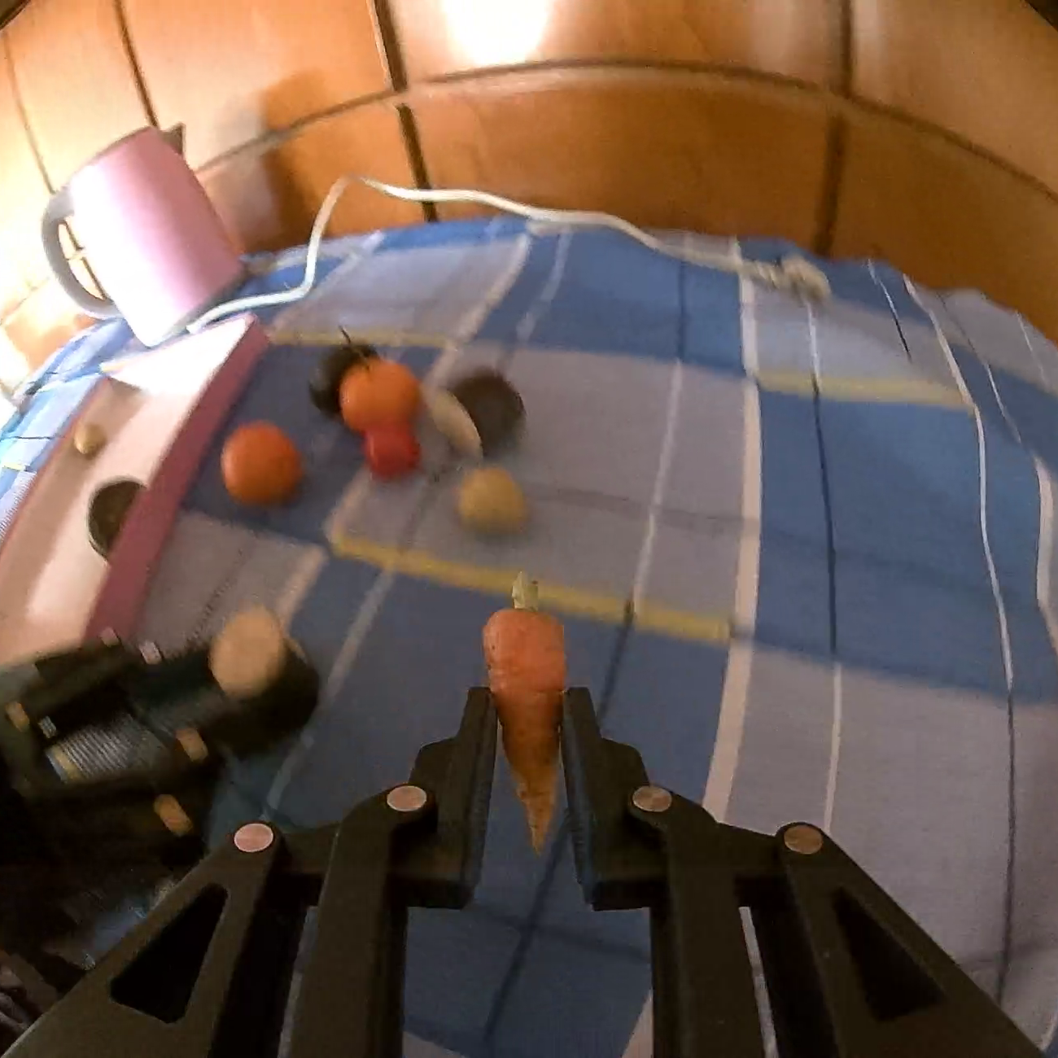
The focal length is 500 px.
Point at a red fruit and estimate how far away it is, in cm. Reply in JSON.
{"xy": [391, 446], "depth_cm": 20.7}
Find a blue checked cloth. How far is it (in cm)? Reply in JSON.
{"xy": [893, 563], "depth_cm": 16.7}
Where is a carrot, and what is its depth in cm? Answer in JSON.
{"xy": [522, 640], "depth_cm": 11.9}
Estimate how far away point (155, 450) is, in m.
0.260
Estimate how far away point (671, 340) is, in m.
0.258
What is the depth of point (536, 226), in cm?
34.3
